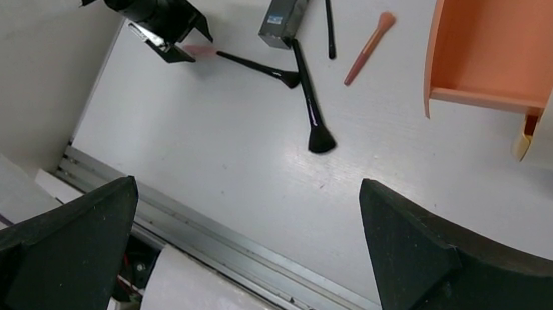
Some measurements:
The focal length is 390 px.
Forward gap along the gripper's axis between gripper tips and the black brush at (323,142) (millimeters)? About 268 millimeters
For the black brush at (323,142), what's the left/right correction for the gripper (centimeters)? 9.0 centimeters to the right
